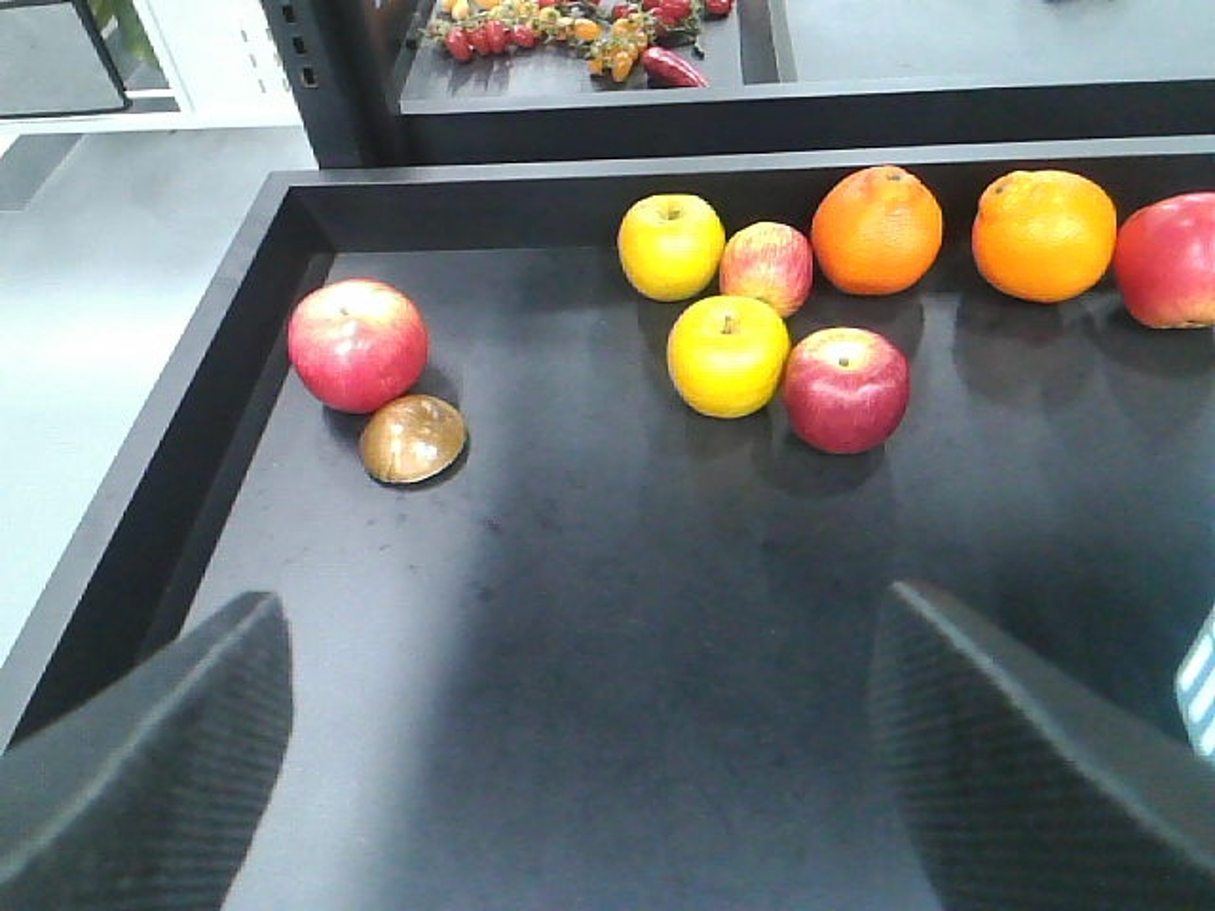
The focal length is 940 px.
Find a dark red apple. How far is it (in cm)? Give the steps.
Pixel: (355, 333)
Edges: (300, 377), (417, 307)
Size in the image = √((417 − 300)² + (377 − 307)²) = 136 px
Real size ≈ 9.1 cm
Distance = focal length × real size / size in the image = 940 × 9.1 / 136 = 62.9 cm
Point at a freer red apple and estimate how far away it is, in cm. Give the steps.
Pixel: (1166, 241)
Edges: (1163, 200), (1163, 327)
Size in the image = 327 − 200 = 127 px
Real size ≈ 8.5 cm
Distance = focal length × real size / size in the image = 940 × 8.5 / 127 = 62.9 cm
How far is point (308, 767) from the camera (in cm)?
49.3
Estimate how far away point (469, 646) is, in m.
0.54
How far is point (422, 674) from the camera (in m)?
0.53
